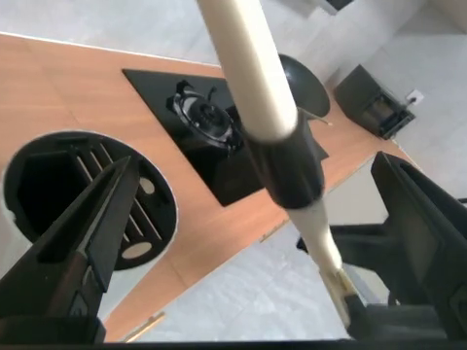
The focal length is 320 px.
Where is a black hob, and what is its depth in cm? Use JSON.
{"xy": [188, 100], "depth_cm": 80.7}
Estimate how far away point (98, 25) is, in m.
0.688
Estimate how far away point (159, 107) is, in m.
0.731
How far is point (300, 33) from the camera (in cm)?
124.3
